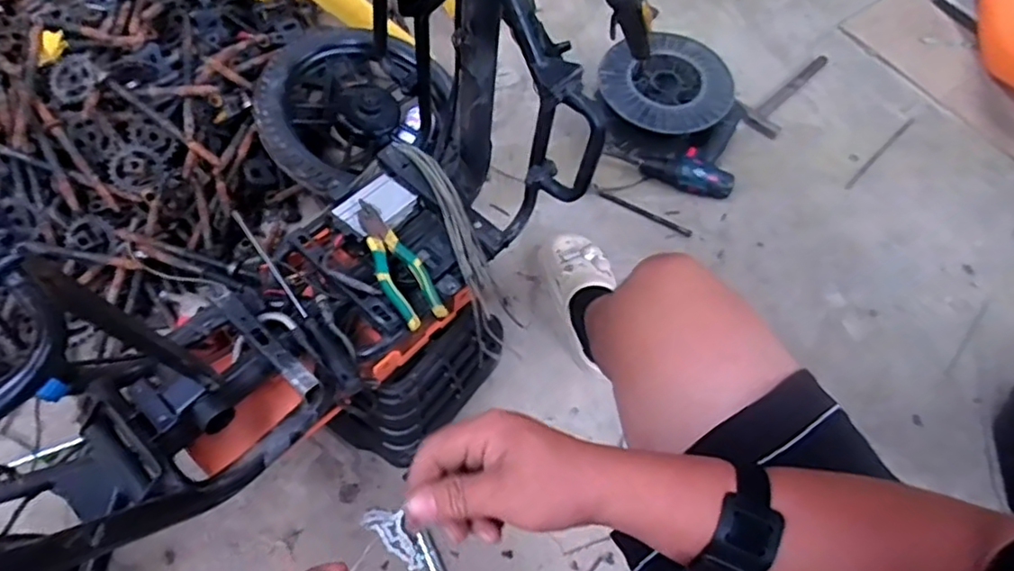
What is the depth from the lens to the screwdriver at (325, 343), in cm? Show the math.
Edges: (240, 214), (350, 395)
Real size across the view: about 26.9 cm
Size in the image = sqrt((350 - 240)^2 + (395 - 214)^2) = 212 px
Focal length: about 630 px
Distance from the camera = focal length * real size / size in the image = 630 * 26.9 / 212 = 79.9 cm
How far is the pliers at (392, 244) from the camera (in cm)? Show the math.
Edges: (363, 200), (437, 318)
Real size across the view: about 18.1 cm
Size in the image = sqrt((437 - 363)^2 + (318 - 200)^2) = 139 px
Distance from the camera = focal length * real size / size in the image = 630 * 18.1 / 139 = 82.0 cm
